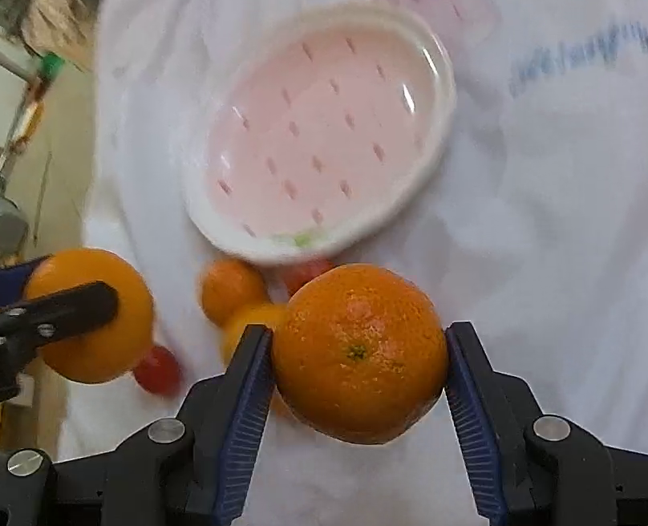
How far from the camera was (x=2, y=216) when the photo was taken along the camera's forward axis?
1.642 meters

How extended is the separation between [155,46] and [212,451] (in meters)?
0.461

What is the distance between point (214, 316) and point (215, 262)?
0.112 ft

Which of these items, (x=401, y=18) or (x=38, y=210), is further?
(x=38, y=210)

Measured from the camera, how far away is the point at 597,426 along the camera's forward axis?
172 millimetres

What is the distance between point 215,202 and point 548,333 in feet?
0.754

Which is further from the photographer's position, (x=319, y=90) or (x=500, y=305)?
(x=319, y=90)

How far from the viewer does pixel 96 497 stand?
67mm

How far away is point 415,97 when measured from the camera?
0.298 metres

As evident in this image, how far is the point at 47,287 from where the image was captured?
19.3 centimetres

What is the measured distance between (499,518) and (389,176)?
0.795ft

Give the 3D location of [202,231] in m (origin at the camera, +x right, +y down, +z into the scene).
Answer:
(-0.079, -0.020, 0.313)

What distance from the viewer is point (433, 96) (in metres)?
0.278

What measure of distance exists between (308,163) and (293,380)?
0.243 m

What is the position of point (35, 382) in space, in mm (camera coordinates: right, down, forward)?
(-910, 394, 1342)

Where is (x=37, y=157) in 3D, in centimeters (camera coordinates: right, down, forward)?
(-129.9, -43.7, 192.1)

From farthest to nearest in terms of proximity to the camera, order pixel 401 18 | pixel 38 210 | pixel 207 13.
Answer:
pixel 38 210 > pixel 207 13 > pixel 401 18

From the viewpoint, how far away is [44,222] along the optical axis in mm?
1647

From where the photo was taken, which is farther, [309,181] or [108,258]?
[309,181]

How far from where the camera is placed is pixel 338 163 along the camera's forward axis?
12.46 inches

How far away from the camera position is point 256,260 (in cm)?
28.6

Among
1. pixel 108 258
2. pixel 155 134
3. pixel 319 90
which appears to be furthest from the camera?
pixel 155 134
